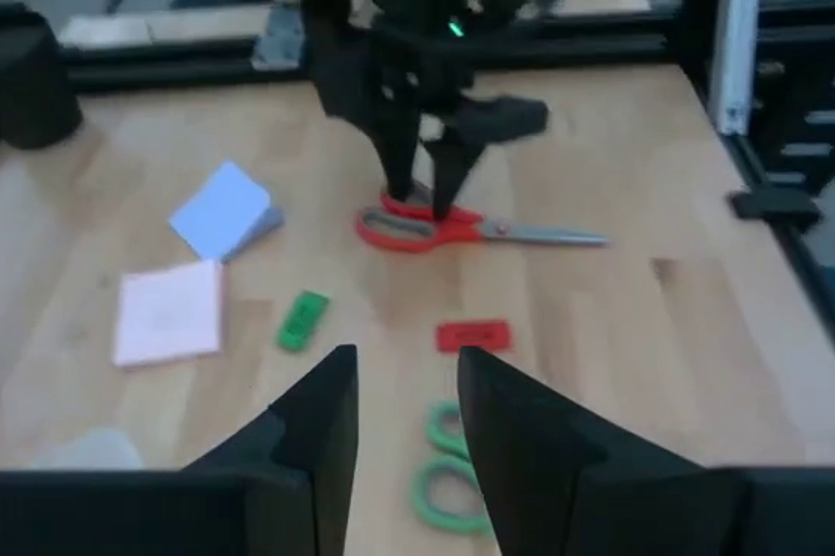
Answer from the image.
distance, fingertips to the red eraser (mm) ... 240
